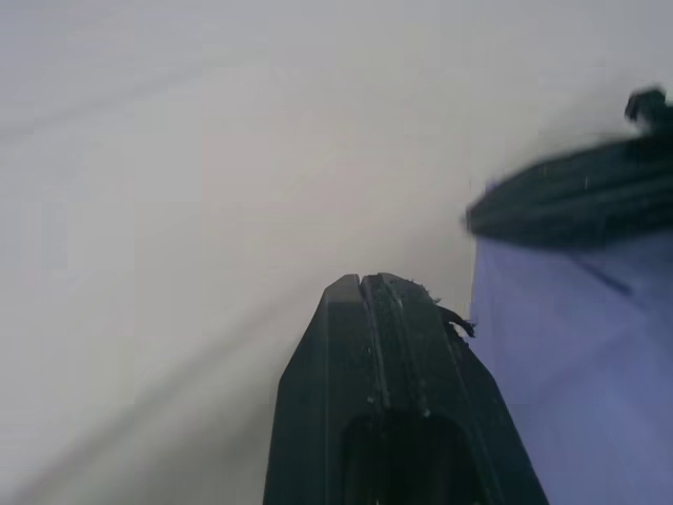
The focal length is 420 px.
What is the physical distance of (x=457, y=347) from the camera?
6.7 cm

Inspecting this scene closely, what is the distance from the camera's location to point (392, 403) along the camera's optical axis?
0.189ft

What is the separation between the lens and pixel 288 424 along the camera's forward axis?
60mm

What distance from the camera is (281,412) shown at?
0.064 meters

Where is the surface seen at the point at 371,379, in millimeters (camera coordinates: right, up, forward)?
(5, -19, 60)

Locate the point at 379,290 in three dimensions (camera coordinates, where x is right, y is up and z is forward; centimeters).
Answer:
(0.8, -0.7, 7.5)

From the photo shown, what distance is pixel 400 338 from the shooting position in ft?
0.215

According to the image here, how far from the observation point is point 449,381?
0.061 metres

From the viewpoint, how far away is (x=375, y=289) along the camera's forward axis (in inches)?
2.96

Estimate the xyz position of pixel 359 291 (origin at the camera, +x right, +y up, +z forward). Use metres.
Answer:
(0.004, -0.007, 0.077)

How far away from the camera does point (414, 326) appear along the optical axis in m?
0.067

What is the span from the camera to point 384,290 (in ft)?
0.244
